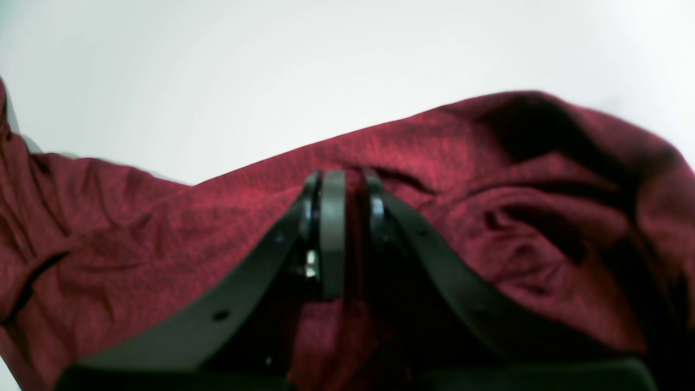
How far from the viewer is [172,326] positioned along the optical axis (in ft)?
0.176

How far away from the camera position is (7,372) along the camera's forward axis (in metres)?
0.164

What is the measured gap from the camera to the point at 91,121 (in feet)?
0.617

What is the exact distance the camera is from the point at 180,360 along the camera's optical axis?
4.6 centimetres

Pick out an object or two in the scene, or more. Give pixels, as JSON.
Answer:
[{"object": "T-shirt", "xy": [488, 218]}]

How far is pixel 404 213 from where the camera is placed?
0.290ft

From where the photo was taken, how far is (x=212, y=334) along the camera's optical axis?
0.052 metres

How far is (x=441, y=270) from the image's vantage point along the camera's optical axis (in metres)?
0.067

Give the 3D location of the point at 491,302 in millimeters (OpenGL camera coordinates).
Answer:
(28, -21, -57)

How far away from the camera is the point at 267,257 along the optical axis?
73mm
